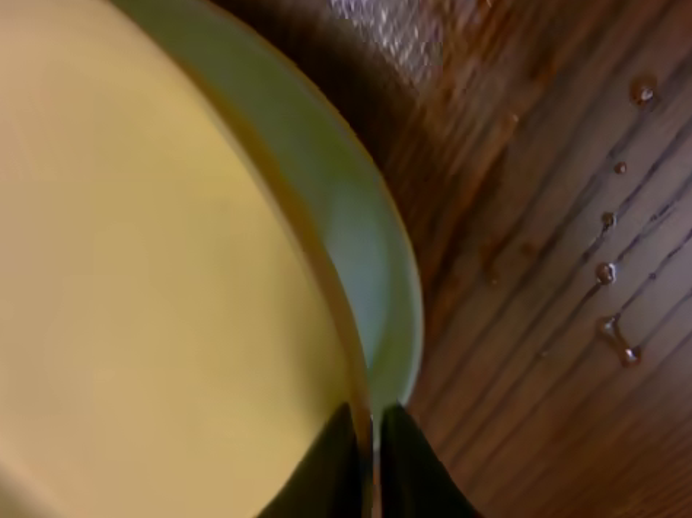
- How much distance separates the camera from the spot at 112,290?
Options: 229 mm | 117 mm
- 117 mm
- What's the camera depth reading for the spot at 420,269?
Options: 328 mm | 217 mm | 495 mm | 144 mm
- 144 mm
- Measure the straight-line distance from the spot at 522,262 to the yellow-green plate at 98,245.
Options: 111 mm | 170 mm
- 111 mm
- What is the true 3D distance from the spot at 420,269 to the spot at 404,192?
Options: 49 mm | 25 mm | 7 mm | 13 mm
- 25 mm
